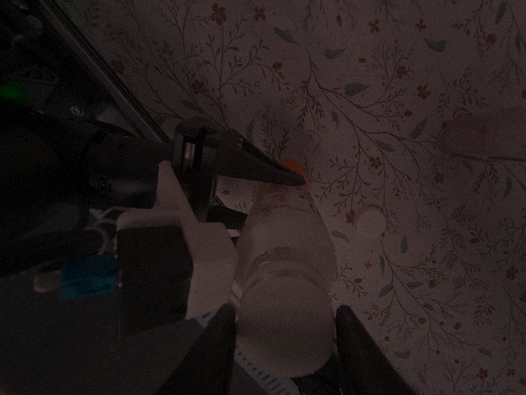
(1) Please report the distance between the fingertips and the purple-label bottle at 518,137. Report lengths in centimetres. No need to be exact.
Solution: 23
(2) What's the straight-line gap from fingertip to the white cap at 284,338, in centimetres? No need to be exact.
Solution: 1
